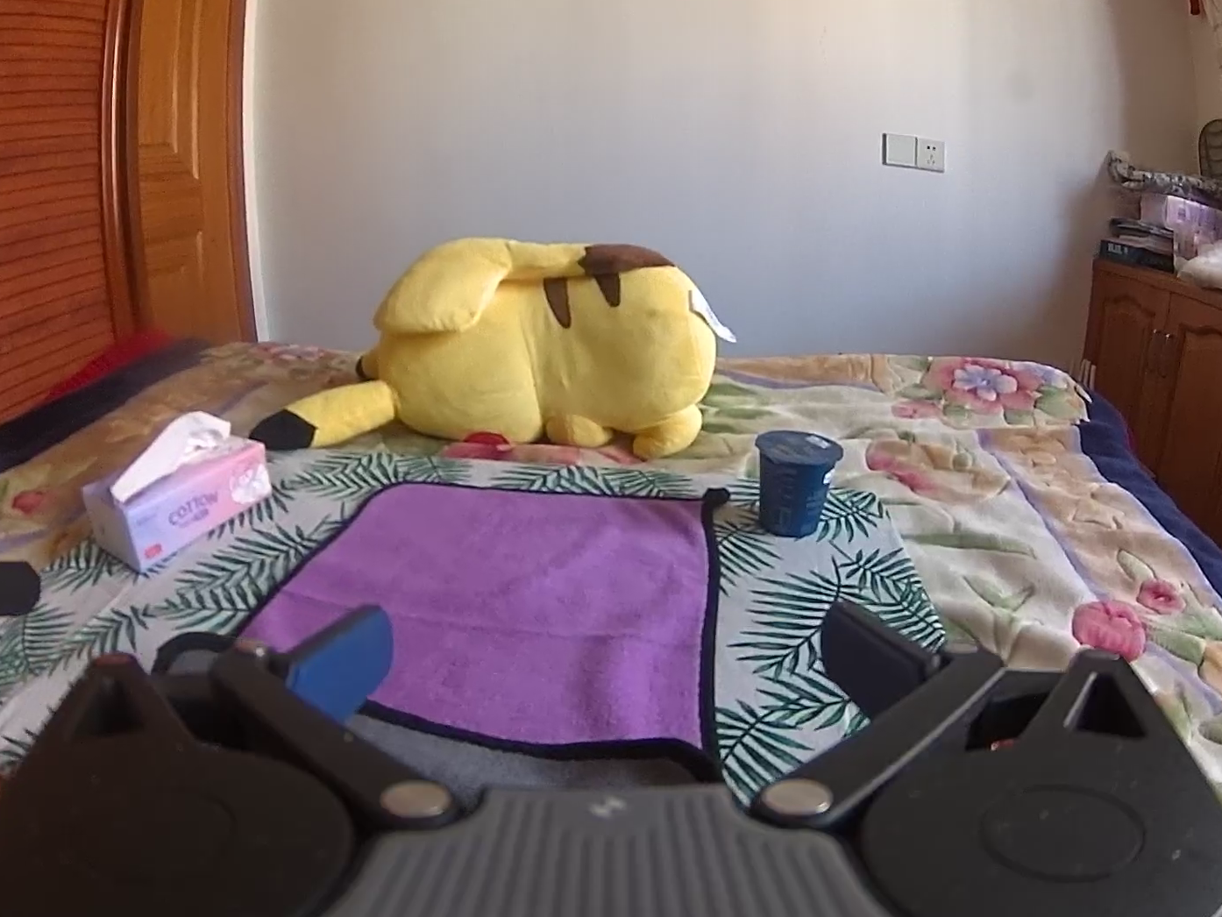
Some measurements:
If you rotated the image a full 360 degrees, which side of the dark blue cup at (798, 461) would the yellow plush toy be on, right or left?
left
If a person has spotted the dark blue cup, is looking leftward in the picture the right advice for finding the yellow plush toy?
yes
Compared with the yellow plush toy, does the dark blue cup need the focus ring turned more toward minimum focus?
yes
